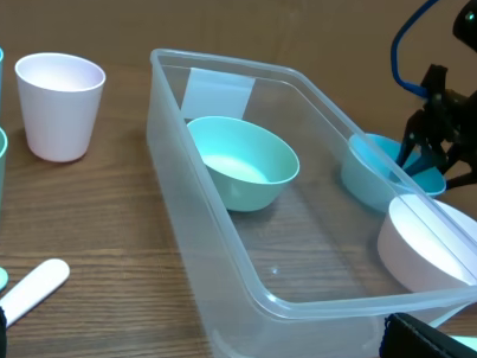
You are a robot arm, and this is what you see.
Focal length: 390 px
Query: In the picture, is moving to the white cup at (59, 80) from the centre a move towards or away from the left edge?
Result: Towards.
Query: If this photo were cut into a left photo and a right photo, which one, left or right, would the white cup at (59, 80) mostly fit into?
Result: Left.
